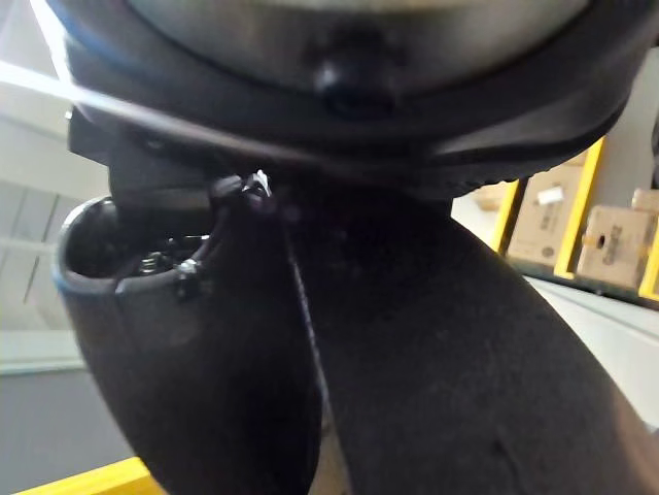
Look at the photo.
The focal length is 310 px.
How far does point x=249, y=180 sit from point x=487, y=310 in centimetres?
5.7 cm
Looking at this photo, what's the depth of point x=330, y=158 in centimetres?
5.8 cm
How far into the scene is point x=185, y=220, counting from the camera in centimetres?
6.5 cm
Camera-to-point x=248, y=196 range in centimetres?
6.6 cm
From the camera, how far is point x=487, y=310 in centimetres?
6.5 cm
does the camera sit more than 4 cm from point x=226, y=185
yes
